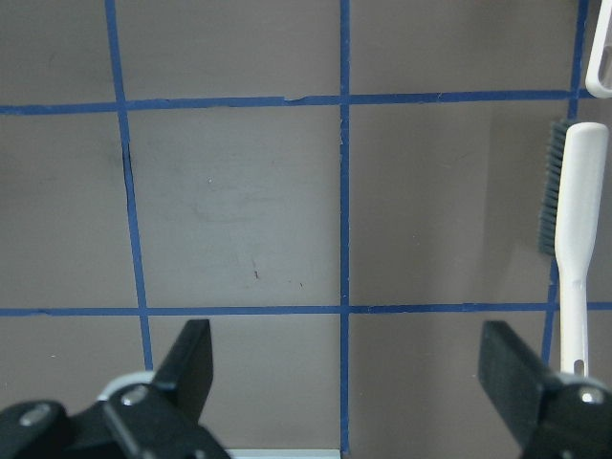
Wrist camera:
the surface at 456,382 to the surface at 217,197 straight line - 13.6 in
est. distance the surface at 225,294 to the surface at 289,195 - 5.3 in
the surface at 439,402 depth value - 20.2 in
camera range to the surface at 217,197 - 19.1 in
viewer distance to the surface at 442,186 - 18.9 in
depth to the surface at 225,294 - 19.8 in
